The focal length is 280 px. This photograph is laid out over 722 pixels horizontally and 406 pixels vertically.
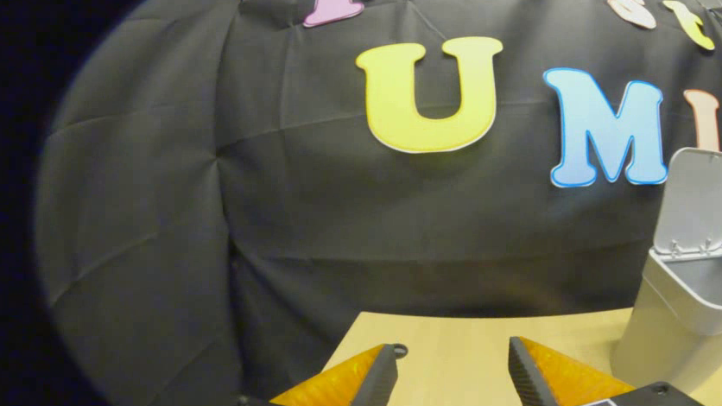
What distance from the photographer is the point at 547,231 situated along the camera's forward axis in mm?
450

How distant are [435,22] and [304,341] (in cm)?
106.2

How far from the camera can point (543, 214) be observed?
1.470 ft

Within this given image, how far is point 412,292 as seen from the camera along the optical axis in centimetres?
61.1

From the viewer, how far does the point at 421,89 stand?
504mm

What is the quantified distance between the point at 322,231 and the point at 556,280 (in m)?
0.552

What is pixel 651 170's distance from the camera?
0.327 metres

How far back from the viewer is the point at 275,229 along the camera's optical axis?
2.378ft

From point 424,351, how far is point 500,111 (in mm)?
569

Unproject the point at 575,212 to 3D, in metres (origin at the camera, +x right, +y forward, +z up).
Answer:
(0.409, 0.418, -0.015)

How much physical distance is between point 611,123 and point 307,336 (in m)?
1.050

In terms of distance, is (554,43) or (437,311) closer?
(554,43)

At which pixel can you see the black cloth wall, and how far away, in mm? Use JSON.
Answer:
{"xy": [402, 235], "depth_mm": 582}

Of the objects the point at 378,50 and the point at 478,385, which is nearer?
the point at 478,385

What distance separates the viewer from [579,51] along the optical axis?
0.348 metres

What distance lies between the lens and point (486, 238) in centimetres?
50.7

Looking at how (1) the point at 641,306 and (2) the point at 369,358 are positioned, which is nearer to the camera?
(2) the point at 369,358

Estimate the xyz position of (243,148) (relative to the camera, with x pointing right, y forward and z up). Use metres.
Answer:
(-0.337, 0.714, 0.172)
